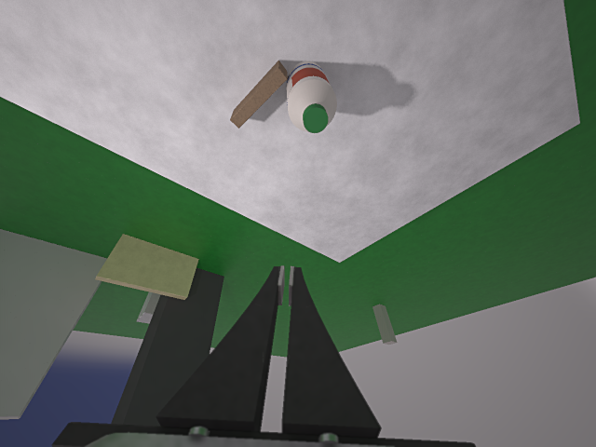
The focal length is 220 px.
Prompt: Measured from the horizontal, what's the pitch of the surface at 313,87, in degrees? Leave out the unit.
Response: 54

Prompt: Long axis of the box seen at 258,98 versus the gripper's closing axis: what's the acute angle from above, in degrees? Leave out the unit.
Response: 41

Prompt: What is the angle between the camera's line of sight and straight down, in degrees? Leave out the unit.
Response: 48

